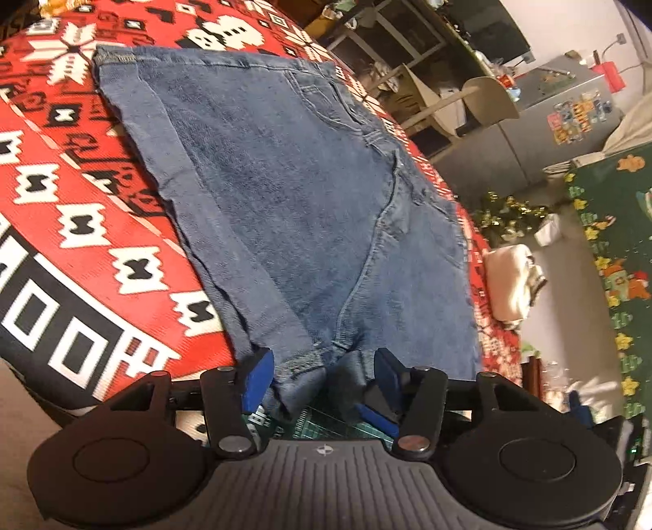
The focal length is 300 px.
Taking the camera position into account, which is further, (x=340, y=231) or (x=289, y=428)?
(x=340, y=231)

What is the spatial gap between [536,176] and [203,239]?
201.7cm

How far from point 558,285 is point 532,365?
668mm

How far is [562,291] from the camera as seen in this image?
115.9 cm

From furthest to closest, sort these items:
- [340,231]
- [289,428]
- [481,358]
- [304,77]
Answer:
[481,358], [304,77], [340,231], [289,428]

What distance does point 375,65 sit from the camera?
4.763 feet

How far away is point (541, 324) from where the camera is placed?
1.182 meters

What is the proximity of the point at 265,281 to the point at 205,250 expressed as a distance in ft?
0.143

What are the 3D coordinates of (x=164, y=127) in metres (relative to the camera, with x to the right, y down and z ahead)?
(-0.107, -0.104, 0.162)

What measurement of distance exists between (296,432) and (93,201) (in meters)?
0.190

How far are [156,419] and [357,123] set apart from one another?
0.378m

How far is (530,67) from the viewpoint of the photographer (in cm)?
131.4

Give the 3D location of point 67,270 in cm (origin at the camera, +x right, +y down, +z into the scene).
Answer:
(-13.4, -0.7, 11.5)

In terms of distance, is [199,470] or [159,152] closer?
[199,470]

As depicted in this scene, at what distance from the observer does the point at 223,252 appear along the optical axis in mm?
178

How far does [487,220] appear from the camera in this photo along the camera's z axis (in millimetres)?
1556

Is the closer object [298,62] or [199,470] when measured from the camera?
[199,470]

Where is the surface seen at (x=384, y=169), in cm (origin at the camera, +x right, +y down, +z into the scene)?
(7.1, -13.9, 34.4)

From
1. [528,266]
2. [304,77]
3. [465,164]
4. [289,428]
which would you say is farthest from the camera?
[465,164]

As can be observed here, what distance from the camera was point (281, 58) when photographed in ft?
0.924

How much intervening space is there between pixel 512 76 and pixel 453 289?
198.8cm

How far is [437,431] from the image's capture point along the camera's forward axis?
6.4cm

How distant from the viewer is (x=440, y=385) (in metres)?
0.087
